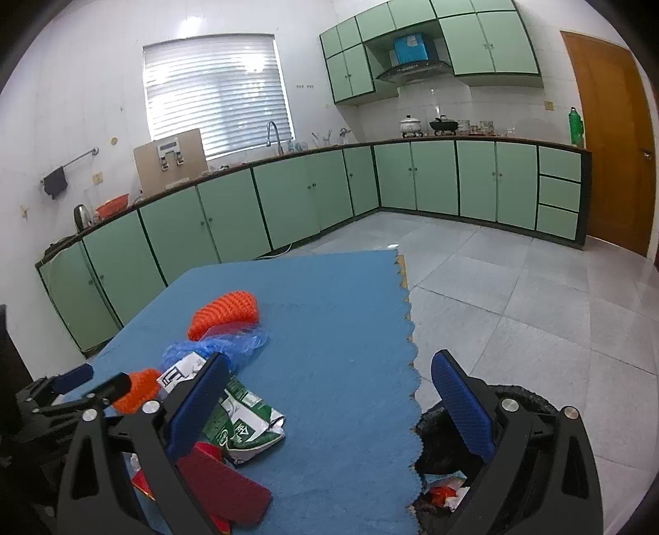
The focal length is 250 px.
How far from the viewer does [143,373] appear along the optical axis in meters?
0.20

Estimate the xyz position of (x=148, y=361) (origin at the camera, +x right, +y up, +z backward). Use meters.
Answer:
(-0.284, -0.127, -0.306)

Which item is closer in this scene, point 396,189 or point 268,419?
point 268,419

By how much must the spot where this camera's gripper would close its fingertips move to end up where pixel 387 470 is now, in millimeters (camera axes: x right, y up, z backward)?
(43, -108, -20)

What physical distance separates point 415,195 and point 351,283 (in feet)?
7.14

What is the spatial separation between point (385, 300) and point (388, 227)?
1955mm

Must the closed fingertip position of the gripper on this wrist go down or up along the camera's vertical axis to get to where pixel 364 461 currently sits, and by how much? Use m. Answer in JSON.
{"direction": "down", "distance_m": 0.105}

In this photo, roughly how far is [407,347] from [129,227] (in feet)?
5.47

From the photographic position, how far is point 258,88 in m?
1.91

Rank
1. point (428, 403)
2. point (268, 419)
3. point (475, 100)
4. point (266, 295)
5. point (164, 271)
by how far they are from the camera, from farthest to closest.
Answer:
point (475, 100) → point (164, 271) → point (428, 403) → point (266, 295) → point (268, 419)

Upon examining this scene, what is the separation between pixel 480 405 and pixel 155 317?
54.8 centimetres

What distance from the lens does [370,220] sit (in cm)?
244.4

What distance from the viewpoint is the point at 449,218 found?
211.0cm

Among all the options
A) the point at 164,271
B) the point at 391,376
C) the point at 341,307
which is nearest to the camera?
the point at 391,376

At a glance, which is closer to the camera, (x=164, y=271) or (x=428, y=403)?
(x=428, y=403)

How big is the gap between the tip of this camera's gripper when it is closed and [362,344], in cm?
15.7

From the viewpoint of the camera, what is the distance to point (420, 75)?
1787 mm

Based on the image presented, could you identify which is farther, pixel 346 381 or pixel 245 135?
pixel 245 135

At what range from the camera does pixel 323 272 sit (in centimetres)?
45.7

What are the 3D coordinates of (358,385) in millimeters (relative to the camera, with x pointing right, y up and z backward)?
(28, -102, -229)

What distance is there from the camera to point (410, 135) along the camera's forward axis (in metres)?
2.19

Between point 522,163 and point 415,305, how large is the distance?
1.46 metres

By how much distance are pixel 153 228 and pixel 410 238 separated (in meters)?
1.85

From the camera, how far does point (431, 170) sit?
2.00m

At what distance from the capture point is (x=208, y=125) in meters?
1.75

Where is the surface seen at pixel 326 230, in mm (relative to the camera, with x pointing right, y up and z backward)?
(-32, 462, -2324)

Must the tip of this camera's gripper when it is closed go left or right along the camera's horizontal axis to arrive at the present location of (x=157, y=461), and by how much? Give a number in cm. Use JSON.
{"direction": "left", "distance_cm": 4.6}
